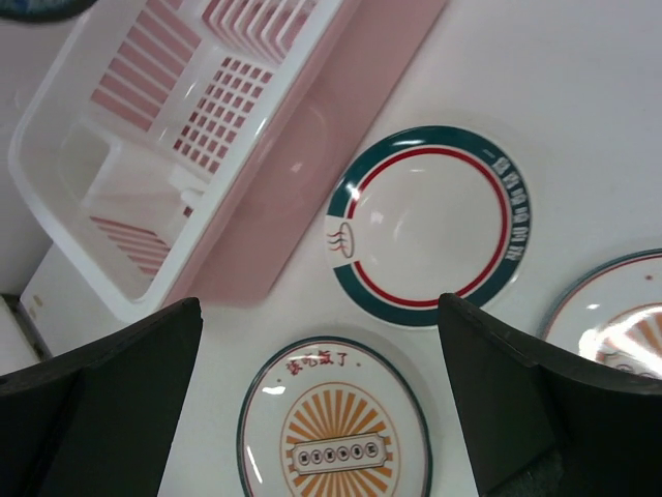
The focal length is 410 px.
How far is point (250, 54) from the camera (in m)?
0.48
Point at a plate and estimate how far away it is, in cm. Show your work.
Position in the image: (428, 214)
Edge pixels: (330, 263), (524, 185)
Size in pixels = sqrt((524 - 330)^2 + (263 - 185)^2) = 209 px
True size: about 17.5 cm
Depth = focal length * true size / size in pixels = 410 * 17.5 / 209 = 34.3 cm
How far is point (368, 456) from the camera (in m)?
0.33
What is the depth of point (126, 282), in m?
0.31
